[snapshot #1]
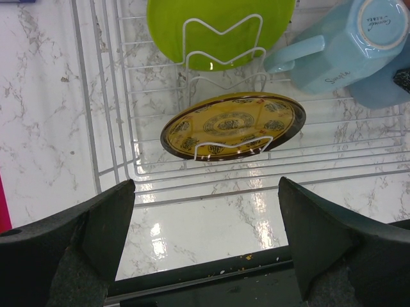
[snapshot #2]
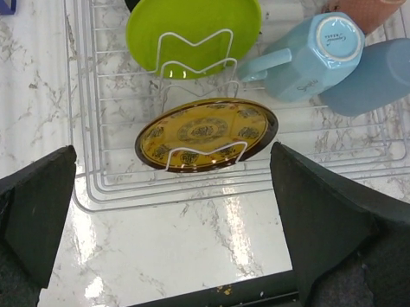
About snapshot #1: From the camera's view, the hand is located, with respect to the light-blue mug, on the left.
